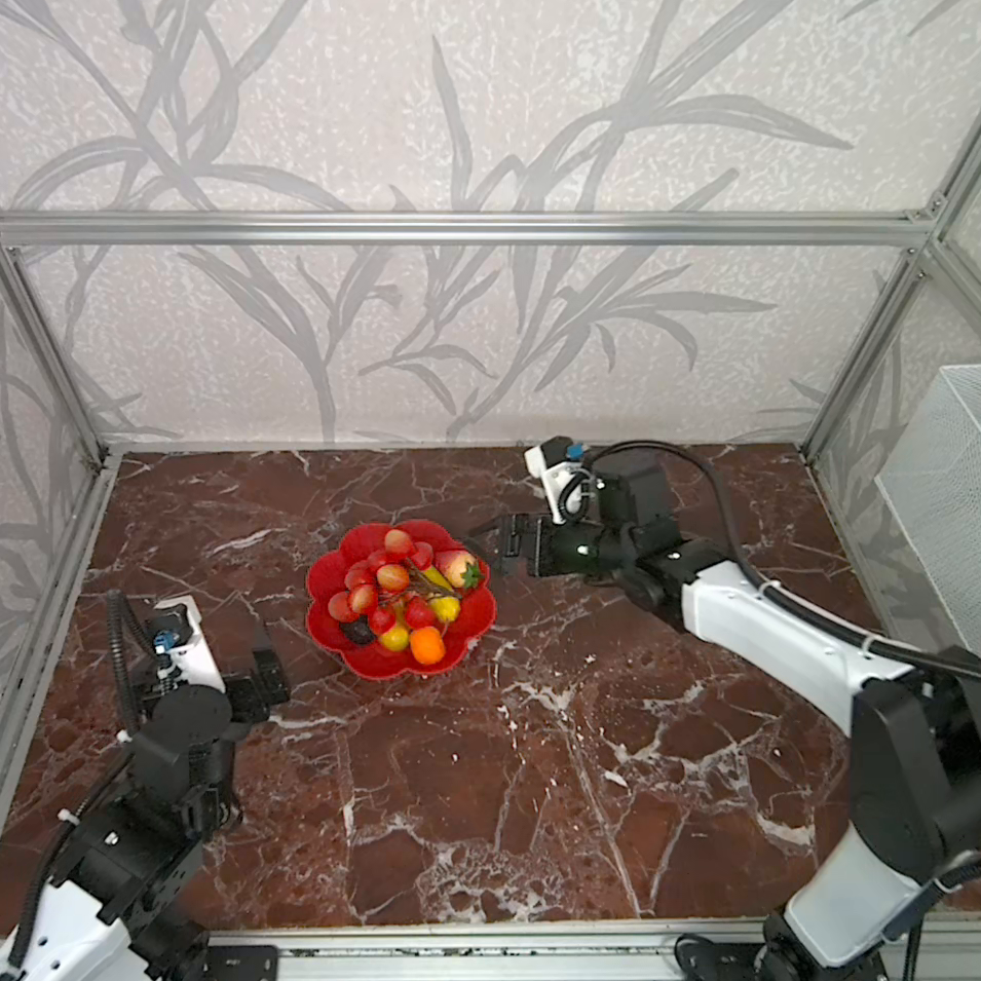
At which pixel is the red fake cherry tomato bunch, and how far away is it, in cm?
(381, 591), 95.5 cm
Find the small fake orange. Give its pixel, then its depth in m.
(426, 643), 0.957 m
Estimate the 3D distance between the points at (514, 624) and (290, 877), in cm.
42.2
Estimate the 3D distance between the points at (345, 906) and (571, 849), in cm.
25.6
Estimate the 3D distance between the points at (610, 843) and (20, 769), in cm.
69.8
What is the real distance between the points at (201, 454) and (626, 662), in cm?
73.5
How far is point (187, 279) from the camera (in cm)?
104.0
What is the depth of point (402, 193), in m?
0.953
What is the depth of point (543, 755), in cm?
91.9
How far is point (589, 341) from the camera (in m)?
1.134
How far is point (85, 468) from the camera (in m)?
1.255
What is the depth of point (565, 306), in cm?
108.9
